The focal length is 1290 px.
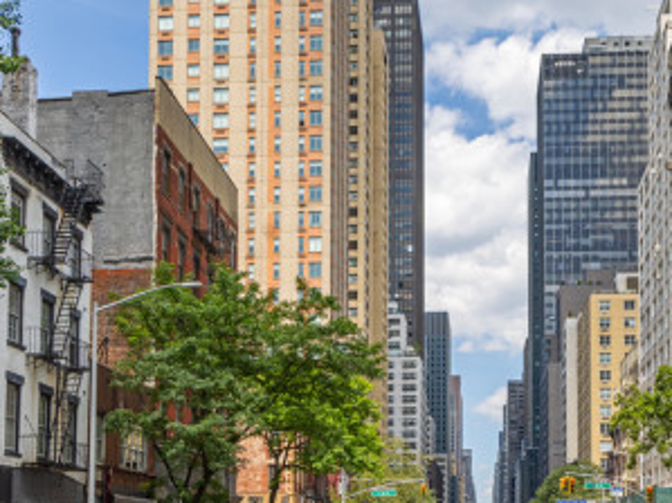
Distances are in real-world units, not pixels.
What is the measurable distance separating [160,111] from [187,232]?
6.84 m

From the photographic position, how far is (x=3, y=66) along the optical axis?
21157mm

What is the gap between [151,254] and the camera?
53.4 metres

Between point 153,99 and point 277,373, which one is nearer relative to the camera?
point 277,373

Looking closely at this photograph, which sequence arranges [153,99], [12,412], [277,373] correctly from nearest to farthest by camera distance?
[12,412]
[277,373]
[153,99]

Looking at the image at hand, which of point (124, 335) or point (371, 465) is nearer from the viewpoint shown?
point (124, 335)

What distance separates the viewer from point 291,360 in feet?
150

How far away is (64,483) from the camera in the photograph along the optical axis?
4254cm

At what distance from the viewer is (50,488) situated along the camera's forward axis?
134ft

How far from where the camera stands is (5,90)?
4872 centimetres

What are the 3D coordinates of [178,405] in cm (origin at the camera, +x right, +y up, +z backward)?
(-603, -592, -5013)

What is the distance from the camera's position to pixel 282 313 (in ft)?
150

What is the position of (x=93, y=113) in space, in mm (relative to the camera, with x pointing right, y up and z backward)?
(-10252, 5859, -55247)

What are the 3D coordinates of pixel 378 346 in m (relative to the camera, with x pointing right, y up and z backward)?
(1.52, -3.37, -45.52)

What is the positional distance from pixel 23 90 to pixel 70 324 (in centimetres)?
1029

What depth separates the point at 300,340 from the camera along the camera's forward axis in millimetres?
45046

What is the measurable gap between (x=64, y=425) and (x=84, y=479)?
2.84 metres

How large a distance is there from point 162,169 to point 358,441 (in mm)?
14295

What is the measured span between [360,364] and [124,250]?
12.9 m

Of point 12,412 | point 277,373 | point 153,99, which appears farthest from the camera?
point 153,99

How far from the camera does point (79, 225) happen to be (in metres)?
44.1

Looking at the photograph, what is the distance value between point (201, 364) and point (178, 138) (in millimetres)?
18575
